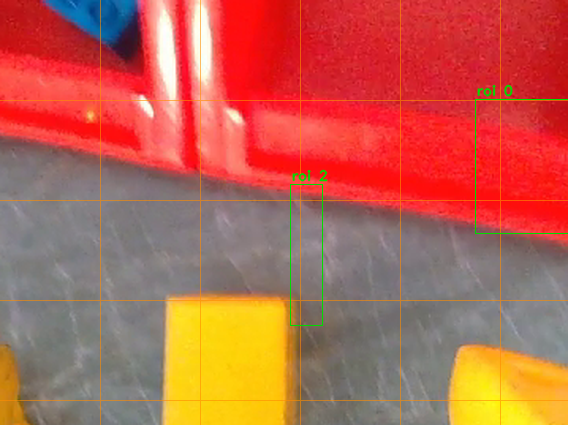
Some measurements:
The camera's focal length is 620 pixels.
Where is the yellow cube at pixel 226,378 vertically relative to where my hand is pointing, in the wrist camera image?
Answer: The vertical component of the yellow cube at pixel 226,378's offset from the gripper axis, in the wrist image, is 2.1 inches down.
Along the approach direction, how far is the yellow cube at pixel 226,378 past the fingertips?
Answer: The axial distance from the jaws to the yellow cube at pixel 226,378 is 1.9 inches.
